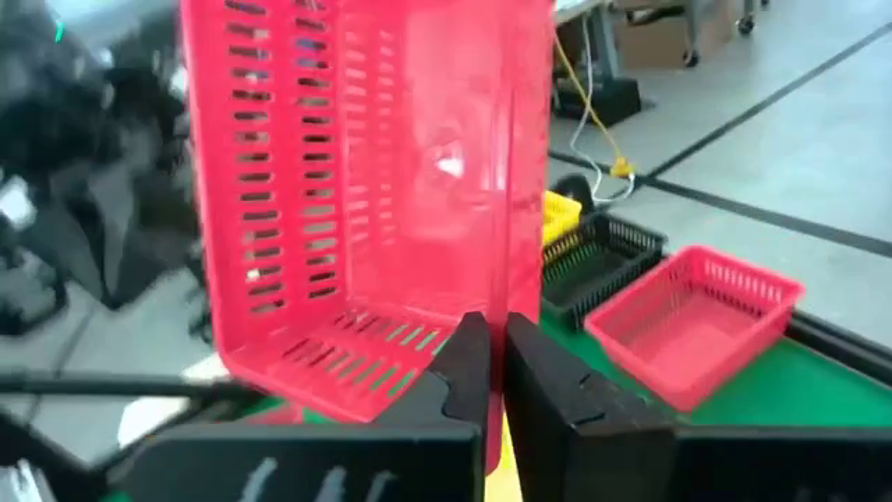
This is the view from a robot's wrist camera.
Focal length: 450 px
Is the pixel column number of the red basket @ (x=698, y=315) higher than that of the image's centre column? Yes.
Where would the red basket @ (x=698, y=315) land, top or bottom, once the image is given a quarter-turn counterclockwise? Top.
